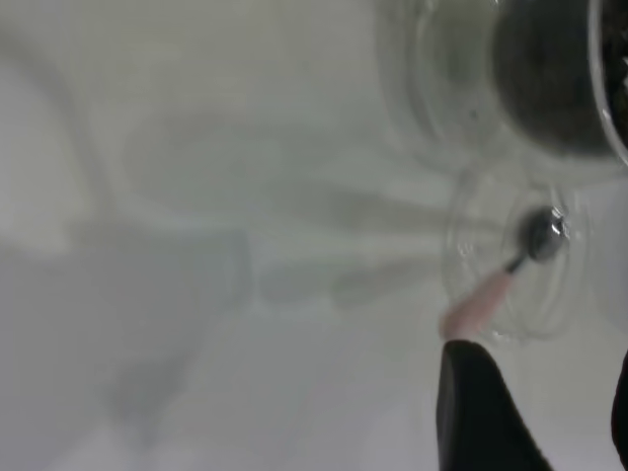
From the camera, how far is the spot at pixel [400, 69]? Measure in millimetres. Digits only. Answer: 250
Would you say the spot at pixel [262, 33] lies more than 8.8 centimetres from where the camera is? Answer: Yes
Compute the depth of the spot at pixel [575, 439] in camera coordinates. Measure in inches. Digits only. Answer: 14.0
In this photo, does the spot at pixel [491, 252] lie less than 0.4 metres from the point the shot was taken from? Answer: Yes
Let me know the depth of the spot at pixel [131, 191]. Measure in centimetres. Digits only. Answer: 18.6
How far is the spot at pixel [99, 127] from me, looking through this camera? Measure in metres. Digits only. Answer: 0.179
